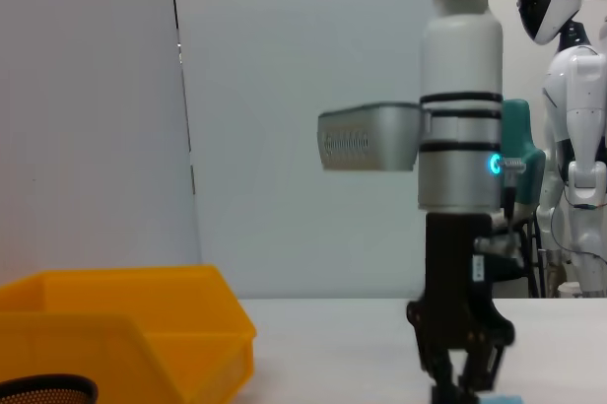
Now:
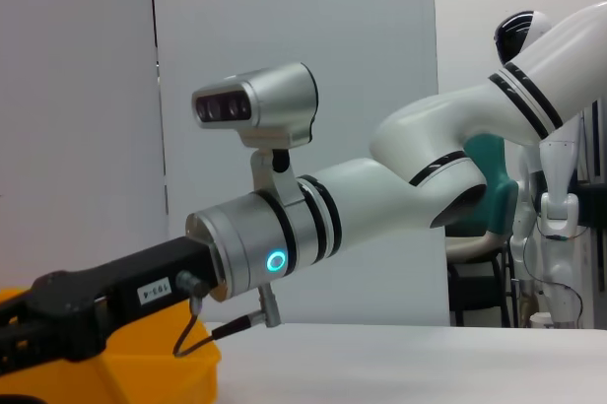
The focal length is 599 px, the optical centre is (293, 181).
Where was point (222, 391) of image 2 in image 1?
[257, 366]
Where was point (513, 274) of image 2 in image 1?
[540, 244]
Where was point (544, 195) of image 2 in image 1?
[571, 164]
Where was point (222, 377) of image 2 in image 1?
[256, 353]
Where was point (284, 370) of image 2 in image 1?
[317, 344]
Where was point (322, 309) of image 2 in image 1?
[352, 284]
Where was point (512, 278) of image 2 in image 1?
[539, 248]
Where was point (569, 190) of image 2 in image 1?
[596, 158]
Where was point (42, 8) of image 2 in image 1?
out of view
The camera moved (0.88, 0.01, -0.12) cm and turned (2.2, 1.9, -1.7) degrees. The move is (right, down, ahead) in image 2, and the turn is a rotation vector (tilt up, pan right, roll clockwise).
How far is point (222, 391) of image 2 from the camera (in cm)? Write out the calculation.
Match in image 1: (257, 366)
Lens distortion: small
Corrected for the turn = (257, 366) rotated by (-2.2, -1.9, 1.7) degrees = (231, 391)
Parallax in x = 231 − 222 = 9 px, too small to triangulate
Depth by eye ≈ 60.3 cm
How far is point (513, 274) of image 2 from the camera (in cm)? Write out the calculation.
Match in image 1: (540, 244)
Lens distortion: small
Corrected for the turn = (540, 244) rotated by (-2.2, -1.9, 1.7) degrees = (516, 273)
Parallax in x = 516 − 513 = 3 px, too small to triangulate
Depth by eye ≈ 227.5 cm
